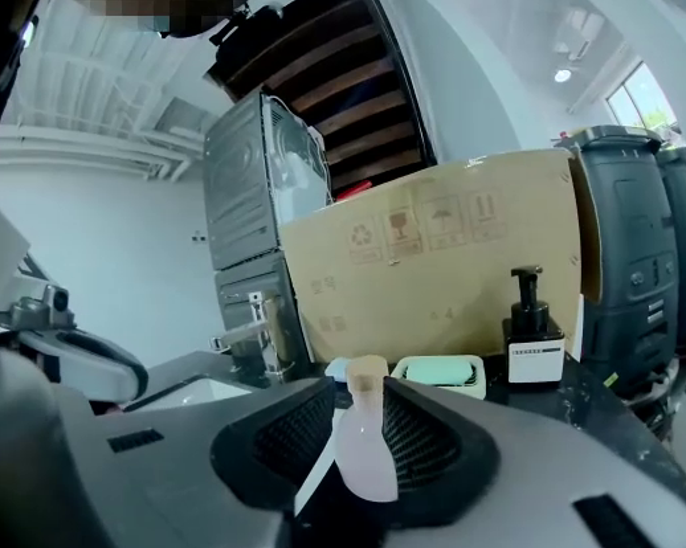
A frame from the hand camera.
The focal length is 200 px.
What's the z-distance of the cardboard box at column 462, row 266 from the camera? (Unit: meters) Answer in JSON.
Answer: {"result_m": 0.253}
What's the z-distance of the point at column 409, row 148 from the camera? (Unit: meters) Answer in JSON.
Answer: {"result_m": 1.735}
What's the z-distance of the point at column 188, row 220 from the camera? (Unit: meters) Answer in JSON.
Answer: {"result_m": 2.031}
